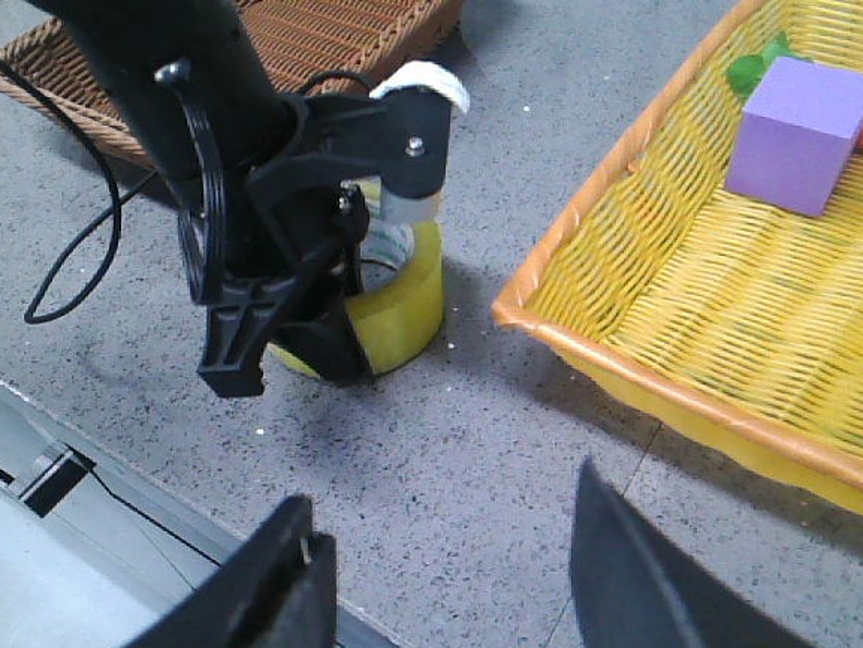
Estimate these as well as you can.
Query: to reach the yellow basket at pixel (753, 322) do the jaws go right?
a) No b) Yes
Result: b
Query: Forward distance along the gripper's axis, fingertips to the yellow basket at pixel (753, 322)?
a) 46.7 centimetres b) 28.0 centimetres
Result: b
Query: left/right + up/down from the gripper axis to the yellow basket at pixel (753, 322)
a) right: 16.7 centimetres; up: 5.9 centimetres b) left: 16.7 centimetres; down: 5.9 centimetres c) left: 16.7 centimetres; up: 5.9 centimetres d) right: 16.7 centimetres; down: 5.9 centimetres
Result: d
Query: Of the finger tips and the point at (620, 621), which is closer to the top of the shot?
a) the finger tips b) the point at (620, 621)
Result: a
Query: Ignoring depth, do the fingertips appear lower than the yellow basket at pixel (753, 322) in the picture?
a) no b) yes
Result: b
